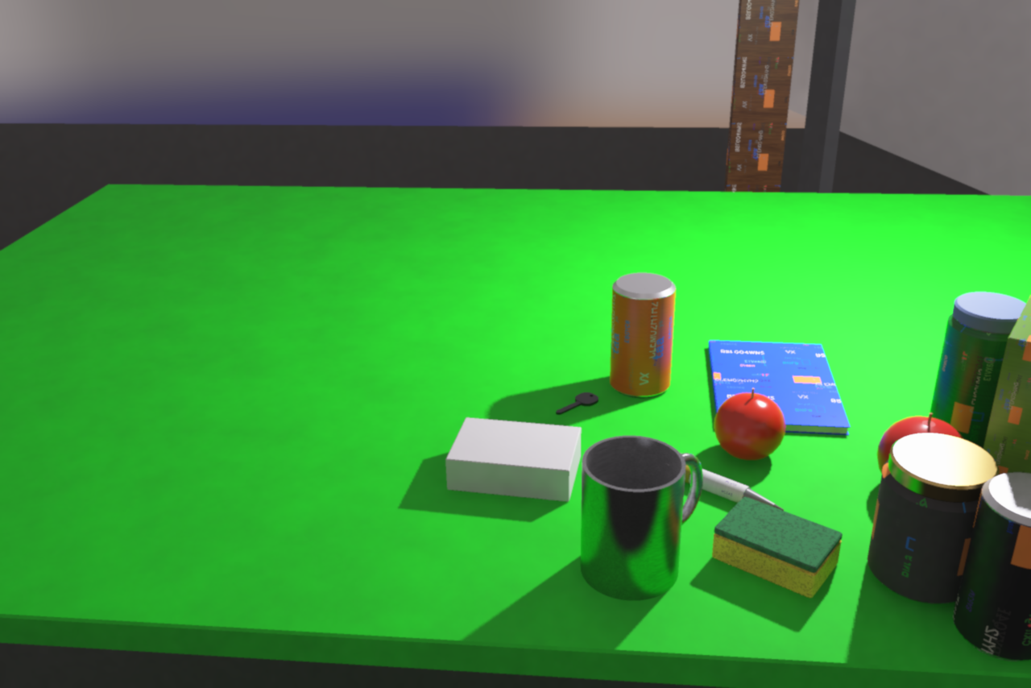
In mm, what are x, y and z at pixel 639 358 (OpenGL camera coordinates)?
(131, -16, -1028)

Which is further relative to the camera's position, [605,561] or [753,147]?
[753,147]

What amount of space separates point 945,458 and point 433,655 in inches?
16.23

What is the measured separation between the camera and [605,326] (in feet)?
3.998

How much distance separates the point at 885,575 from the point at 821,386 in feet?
1.050

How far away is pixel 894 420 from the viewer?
1.001m

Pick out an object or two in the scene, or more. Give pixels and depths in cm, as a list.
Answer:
- marker (727, 488): 87.4 cm
- box (515, 459): 88.6 cm

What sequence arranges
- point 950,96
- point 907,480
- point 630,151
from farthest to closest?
point 630,151
point 950,96
point 907,480

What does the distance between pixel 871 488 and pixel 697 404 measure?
20.8 cm

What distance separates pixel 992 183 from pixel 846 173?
603 millimetres

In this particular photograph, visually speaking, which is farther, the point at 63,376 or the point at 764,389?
the point at 63,376

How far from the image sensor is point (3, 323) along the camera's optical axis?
126.0 cm

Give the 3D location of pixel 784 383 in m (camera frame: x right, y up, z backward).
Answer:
(0.291, -0.042, -1.057)

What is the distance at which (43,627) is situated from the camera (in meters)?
0.761

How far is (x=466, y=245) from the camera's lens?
149.1 cm

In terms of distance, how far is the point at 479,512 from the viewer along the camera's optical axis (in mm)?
871

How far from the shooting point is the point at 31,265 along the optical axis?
1447mm

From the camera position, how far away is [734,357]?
1115 mm
